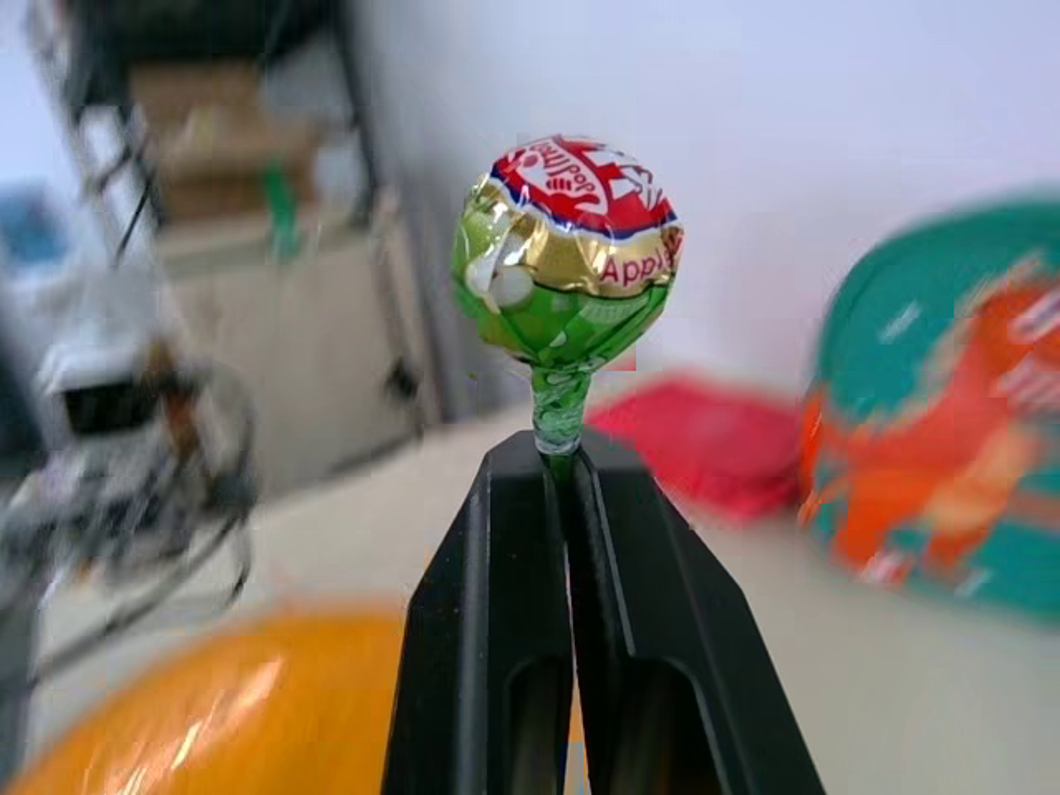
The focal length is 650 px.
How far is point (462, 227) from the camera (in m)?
0.079
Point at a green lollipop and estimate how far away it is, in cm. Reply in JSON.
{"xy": [563, 249], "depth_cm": 7.2}
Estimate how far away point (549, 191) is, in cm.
7.5
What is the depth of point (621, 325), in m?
0.076
